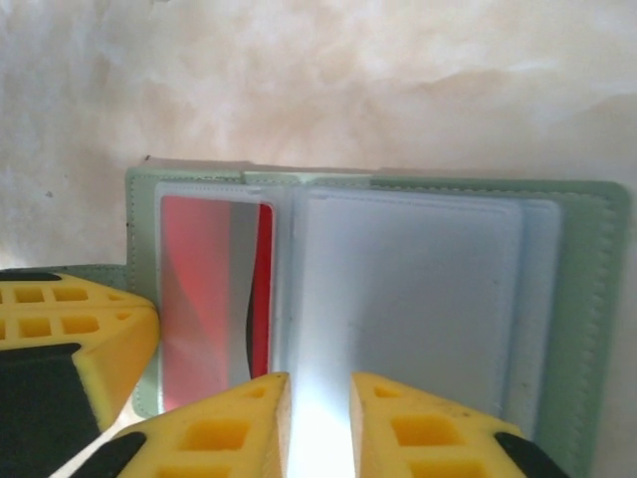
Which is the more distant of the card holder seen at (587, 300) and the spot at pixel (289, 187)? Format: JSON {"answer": "spot at pixel (289, 187)"}
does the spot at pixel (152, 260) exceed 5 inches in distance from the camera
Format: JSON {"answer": true}
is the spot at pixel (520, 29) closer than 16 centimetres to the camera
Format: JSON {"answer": true}
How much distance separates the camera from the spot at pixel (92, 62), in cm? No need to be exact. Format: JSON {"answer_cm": 17}
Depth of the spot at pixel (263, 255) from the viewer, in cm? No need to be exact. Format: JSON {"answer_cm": 12}
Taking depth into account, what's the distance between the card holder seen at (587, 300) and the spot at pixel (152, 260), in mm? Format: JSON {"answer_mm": 141}
